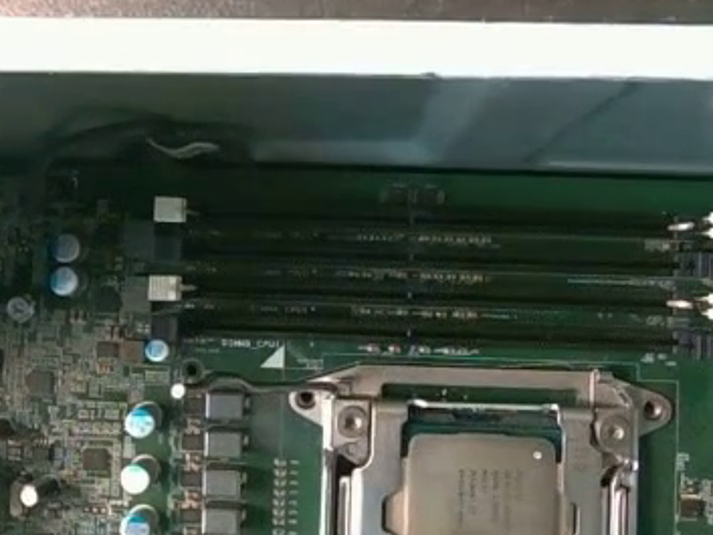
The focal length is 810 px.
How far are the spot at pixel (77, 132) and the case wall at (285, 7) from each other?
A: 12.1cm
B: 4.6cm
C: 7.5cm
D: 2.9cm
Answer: A
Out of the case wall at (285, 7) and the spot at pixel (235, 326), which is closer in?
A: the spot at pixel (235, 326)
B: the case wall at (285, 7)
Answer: B
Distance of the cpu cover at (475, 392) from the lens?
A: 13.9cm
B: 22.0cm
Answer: B
